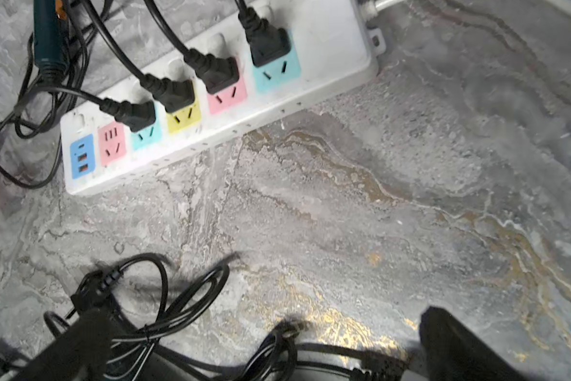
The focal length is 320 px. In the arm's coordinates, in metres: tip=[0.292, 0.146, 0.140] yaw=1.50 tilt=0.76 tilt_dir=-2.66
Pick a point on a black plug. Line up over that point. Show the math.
Black plug: pixel (268, 38)
Going straight down, the gripper lands at: (366, 261)
Gap right in the image ≈ -0.046 m
Gap up in the image ≈ 0.129 m
Image right, in the arm's axes = (cos(yaw), sin(yaw)) = (cos(1.50), sin(1.50)) = (0.071, 0.997)
Image up, in the arm's axes = (-sin(yaw), cos(yaw)) = (-0.997, 0.071)
Move = gap right × image right + gap up × image up = -0.046 × (0.071, 0.997) + 0.129 × (-0.997, 0.071) = (-0.132, -0.037) m
Goal = tip + move = (0.292, 0.146) + (-0.132, -0.037) = (0.160, 0.109) m
Distance to move = √((-0.132)² + (-0.037)²) = 0.137 m
Lined up to begin with (within 0.02 m)? 0.137 ≥ 0.02, so no
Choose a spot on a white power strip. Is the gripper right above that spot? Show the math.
White power strip: pixel (329, 62)
Going straight down, the gripper lands at: (366, 261)
Gap right in the image ≈ -0.012 m
Gap up in the image ≈ 0.116 m
Image right, in the arm's axes = (cos(yaw), sin(yaw)) = (cos(1.50), sin(1.50)) = (0.071, 0.997)
Image up, in the arm's axes = (-sin(yaw), cos(yaw)) = (-0.997, 0.071)
Move = gap right × image right + gap up × image up = -0.012 × (0.071, 0.997) + 0.116 × (-0.997, 0.071) = (-0.117, -0.004) m
Goal = tip + move = (0.292, 0.146) + (-0.117, -0.004) = (0.175, 0.142) m
Distance to move = √((-0.117)² + (-0.004)²) = 0.117 m
Lined up (within 0.02 m)? 0.117 ≥ 0.02, so no
